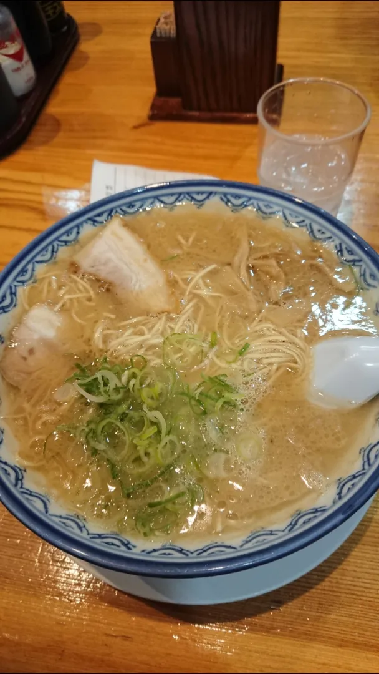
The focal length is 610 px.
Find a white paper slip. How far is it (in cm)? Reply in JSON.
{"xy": [128, 178], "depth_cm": 40.2}
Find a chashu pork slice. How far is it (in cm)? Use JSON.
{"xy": [126, 268], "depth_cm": 32.9}
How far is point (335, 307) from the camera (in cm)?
31.4
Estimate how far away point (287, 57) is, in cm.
49.5
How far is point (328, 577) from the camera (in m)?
0.27
